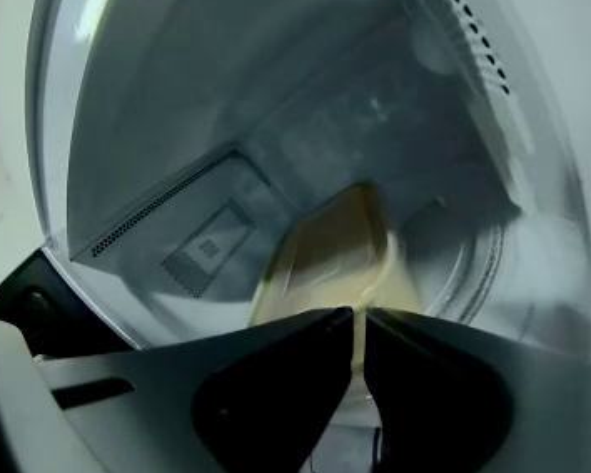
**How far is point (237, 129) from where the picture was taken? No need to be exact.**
0.31 m

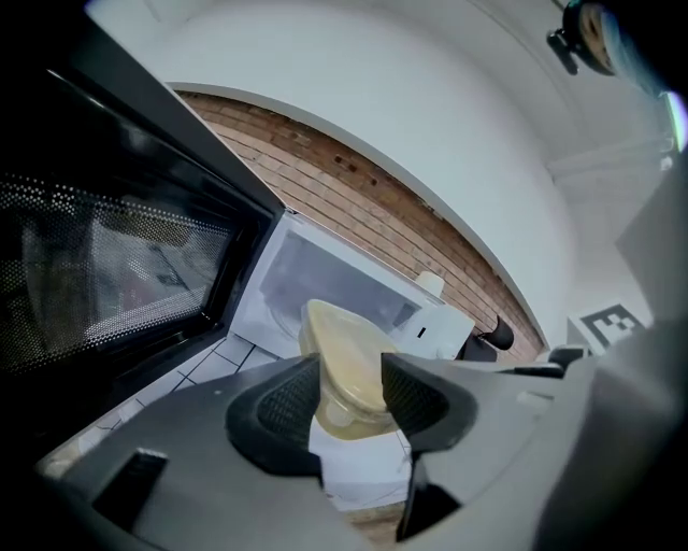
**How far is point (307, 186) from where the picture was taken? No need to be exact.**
0.64 m

